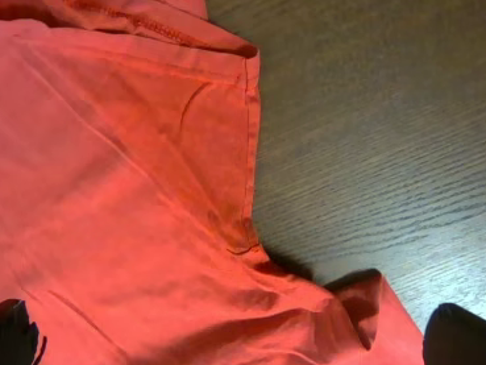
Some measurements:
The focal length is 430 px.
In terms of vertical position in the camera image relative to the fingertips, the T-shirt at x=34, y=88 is further up.
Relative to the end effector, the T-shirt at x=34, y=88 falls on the left.
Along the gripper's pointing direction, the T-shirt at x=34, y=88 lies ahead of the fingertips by 0.196 m.
